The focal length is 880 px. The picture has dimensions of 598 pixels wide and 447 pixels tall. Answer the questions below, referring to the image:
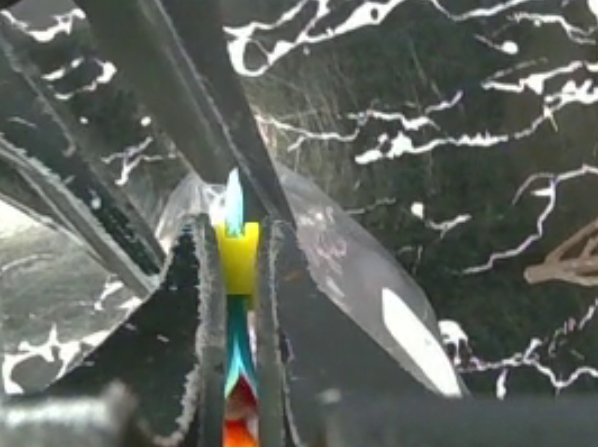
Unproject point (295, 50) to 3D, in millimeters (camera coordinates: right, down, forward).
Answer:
(-2, -83, 417)

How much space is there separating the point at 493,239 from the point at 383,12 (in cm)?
11.9

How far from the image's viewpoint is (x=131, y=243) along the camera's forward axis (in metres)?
0.153

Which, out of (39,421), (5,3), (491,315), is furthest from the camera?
(491,315)

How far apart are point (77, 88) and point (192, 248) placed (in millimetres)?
311

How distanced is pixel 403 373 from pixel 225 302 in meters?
0.029

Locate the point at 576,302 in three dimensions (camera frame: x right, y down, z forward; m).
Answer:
(0.120, 0.033, 0.396)

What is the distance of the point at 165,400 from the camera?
0.077 metres

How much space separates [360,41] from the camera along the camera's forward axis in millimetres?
418

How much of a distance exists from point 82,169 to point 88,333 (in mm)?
266

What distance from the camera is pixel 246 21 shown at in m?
0.421

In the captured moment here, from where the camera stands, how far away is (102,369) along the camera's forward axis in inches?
3.36

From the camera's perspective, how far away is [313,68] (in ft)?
1.365

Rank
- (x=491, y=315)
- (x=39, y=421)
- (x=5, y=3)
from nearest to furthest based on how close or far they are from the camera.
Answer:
(x=39, y=421) < (x=5, y=3) < (x=491, y=315)

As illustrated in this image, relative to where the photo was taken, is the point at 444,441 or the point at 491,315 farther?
the point at 491,315

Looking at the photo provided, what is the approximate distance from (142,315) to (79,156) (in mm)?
51

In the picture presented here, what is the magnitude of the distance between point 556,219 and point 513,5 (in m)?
0.104

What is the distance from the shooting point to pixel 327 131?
1.347 ft

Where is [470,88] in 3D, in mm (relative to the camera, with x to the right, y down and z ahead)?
(80, -64, 413)

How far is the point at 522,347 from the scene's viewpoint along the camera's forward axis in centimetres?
39.3

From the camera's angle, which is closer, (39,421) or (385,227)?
(39,421)

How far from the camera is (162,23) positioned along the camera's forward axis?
145mm

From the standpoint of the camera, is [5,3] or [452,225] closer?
[5,3]
